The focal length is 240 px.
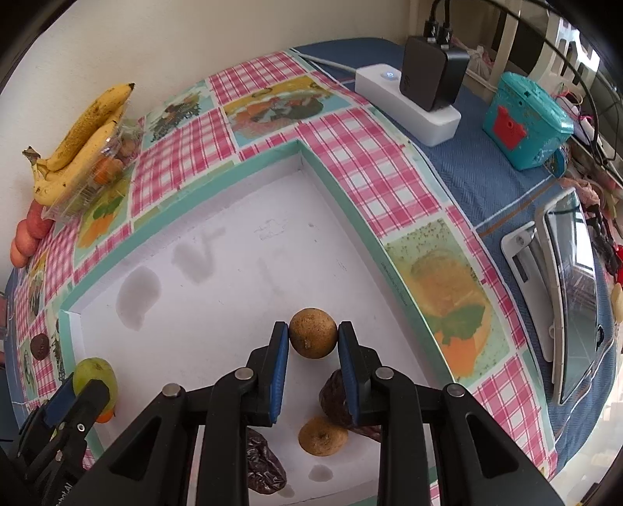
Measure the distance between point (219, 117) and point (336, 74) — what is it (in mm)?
157

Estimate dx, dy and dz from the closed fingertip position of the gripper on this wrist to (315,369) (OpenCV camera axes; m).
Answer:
(0.002, 0.024, 0.005)

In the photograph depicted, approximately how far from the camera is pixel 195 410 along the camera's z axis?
0.062 meters

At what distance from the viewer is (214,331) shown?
147 mm

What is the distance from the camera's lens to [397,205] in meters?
0.163

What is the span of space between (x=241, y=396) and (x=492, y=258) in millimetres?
184

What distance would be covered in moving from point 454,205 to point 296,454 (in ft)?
0.691

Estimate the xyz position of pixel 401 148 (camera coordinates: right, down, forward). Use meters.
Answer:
(0.076, -0.100, 0.171)

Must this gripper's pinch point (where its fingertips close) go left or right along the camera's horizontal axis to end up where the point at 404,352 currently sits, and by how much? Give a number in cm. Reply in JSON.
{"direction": "right", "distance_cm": 5.6}

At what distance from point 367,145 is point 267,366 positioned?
0.177 m

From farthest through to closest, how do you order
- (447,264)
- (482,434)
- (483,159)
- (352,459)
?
(483,159) → (447,264) → (352,459) → (482,434)

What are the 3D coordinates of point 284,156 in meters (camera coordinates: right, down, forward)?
(-0.019, -0.079, 0.157)

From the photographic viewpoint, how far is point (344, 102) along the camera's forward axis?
7.57 inches

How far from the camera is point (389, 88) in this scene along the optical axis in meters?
0.173

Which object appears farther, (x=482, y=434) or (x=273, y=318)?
(x=273, y=318)

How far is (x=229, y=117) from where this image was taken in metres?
0.218

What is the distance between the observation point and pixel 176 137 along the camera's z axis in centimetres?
22.5

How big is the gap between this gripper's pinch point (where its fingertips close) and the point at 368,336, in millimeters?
35

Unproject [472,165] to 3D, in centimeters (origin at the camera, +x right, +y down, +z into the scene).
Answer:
(14.9, -9.4, 16.7)

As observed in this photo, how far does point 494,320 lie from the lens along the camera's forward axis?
12.9 cm

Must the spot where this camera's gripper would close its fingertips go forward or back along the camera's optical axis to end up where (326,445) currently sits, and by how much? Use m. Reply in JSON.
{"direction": "back", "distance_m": 0.028}

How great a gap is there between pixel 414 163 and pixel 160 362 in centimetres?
25.3

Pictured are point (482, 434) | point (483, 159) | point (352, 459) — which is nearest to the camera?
point (482, 434)

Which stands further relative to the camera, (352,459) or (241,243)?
(241,243)

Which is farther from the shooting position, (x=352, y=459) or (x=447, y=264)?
(x=447, y=264)

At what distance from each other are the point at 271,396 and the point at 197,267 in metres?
0.124

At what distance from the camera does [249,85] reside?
242mm
